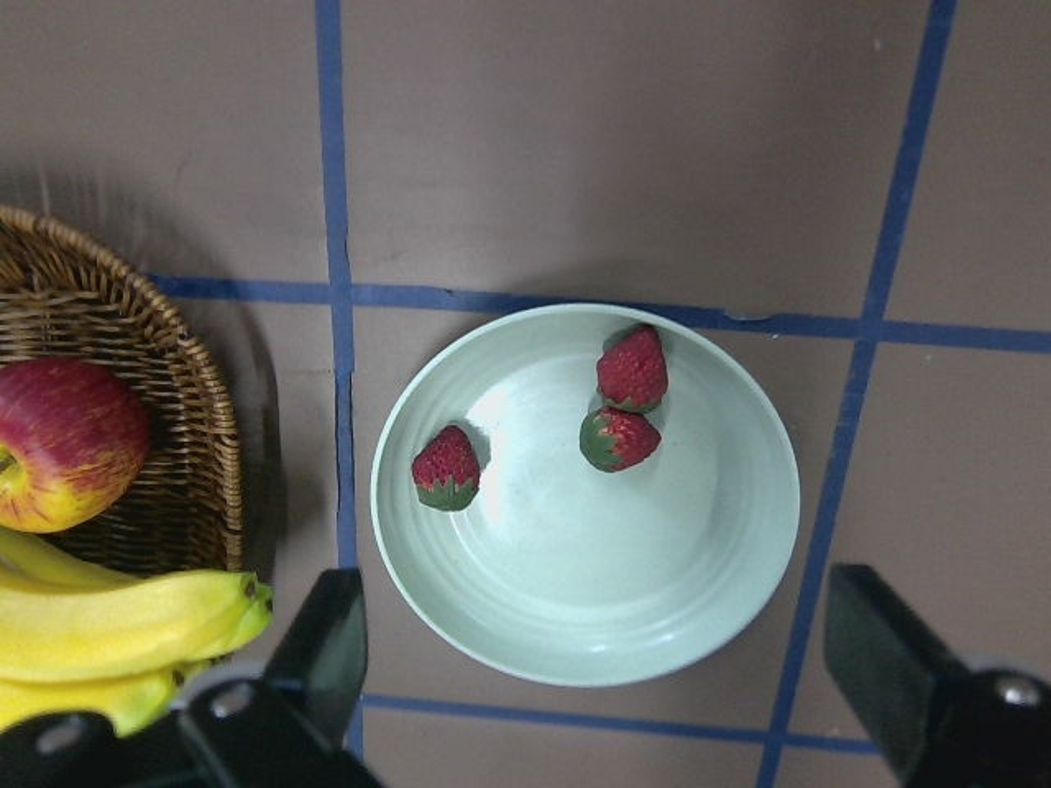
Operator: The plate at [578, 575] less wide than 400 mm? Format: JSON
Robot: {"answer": true}
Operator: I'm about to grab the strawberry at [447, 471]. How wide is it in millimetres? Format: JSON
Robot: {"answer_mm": 32}
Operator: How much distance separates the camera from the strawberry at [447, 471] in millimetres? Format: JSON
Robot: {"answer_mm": 341}
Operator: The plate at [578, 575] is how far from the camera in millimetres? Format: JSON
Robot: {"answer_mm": 386}
